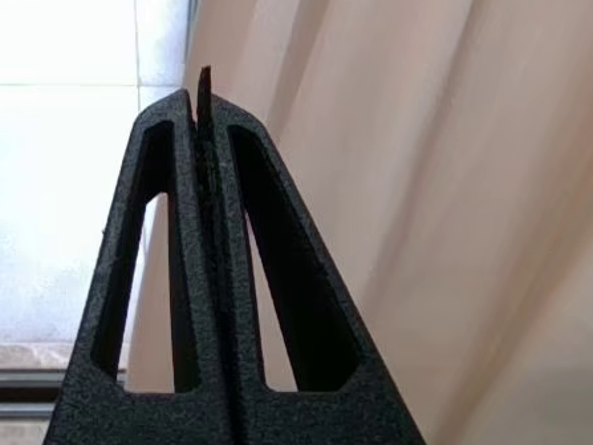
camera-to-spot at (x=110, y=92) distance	162 cm.
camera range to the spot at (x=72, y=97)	160 cm.
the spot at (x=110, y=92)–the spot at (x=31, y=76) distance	16 cm.
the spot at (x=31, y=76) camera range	162 cm.
